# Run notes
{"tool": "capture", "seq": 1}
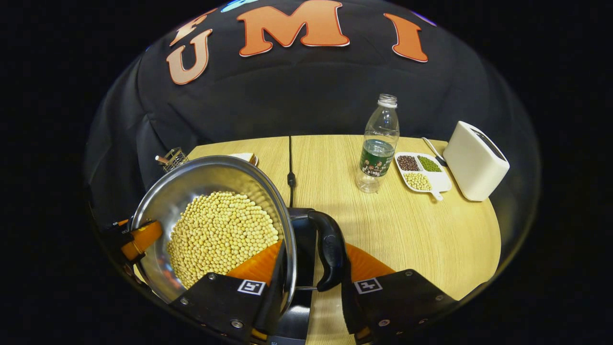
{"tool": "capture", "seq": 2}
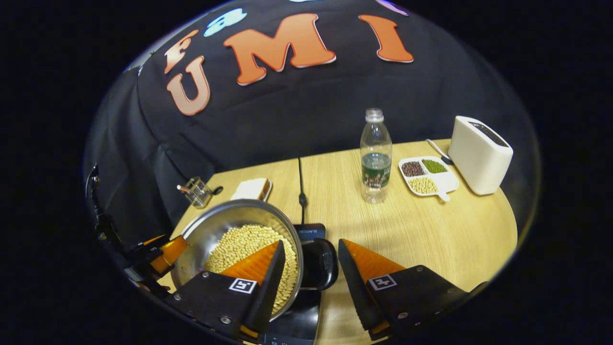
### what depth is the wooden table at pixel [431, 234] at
6.8 inches.

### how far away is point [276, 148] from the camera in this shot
22.6 inches.

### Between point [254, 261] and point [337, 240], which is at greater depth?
Point [337, 240].

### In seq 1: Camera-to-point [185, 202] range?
8.1 inches.

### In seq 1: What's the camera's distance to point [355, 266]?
3.5 inches.

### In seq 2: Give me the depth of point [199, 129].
19.2 inches.

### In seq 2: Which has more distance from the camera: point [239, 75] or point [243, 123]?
Point [243, 123].

